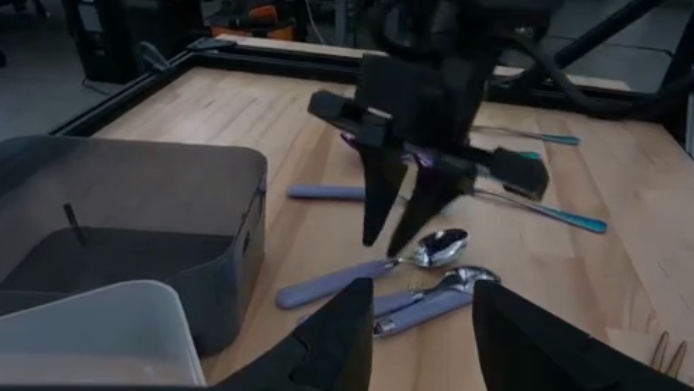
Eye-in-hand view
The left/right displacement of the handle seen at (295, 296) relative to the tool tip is eight centimetres to the left.
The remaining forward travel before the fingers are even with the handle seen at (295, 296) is twenty centimetres.
